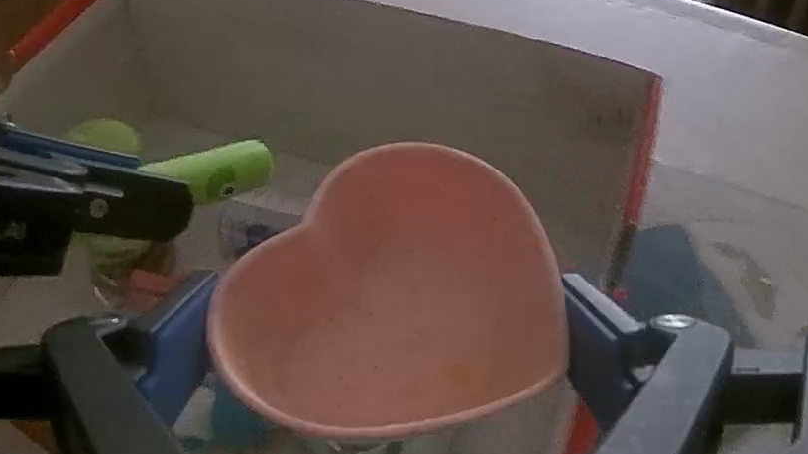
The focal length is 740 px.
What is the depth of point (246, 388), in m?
0.12
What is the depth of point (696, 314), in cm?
32.9
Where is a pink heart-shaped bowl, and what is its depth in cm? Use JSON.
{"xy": [408, 307], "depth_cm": 13.2}
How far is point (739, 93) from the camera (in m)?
0.45
